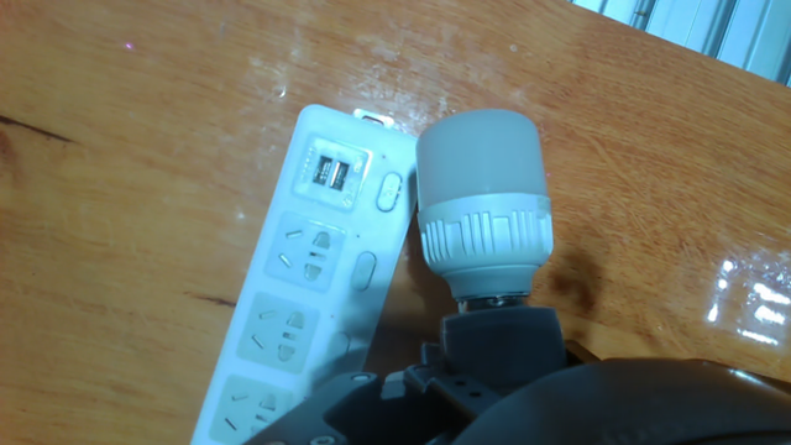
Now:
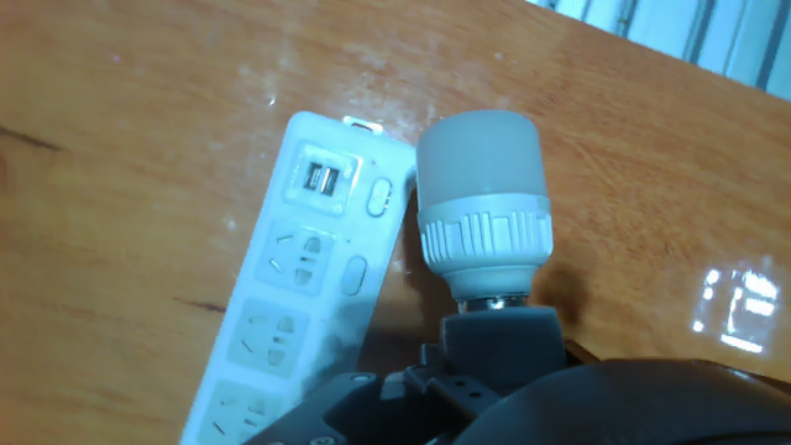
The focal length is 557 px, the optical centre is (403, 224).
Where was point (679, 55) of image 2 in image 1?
[698, 48]
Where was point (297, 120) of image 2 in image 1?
[307, 113]
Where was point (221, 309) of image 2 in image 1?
[231, 303]
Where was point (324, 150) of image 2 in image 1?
[334, 143]
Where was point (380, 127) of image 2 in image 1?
[391, 120]
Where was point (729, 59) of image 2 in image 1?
[750, 54]
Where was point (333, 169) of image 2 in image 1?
[343, 163]
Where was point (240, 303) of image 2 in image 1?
[250, 298]
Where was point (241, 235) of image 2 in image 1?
[251, 229]
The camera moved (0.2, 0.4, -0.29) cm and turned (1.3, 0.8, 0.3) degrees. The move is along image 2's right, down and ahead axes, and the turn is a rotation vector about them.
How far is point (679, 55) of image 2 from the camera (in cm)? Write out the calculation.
Match in image 1: (698, 48)
Lens distortion: small
With the camera's turn undone = (698, 48) rotated by (-1.3, -0.8, -0.3) degrees = (685, 62)
Disparity in y = 62 - 55 = 7 px, too small to triangulate
Depth ≈ 32.9 cm
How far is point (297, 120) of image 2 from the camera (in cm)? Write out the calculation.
Match in image 1: (307, 113)
Lens distortion: small
With the camera's turn undone = (307, 113) rotated by (-1.3, -0.8, -0.3) degrees = (299, 126)
Disparity in y = 126 - 120 = 6 px, too small to triangulate
Depth ≈ 27.9 cm
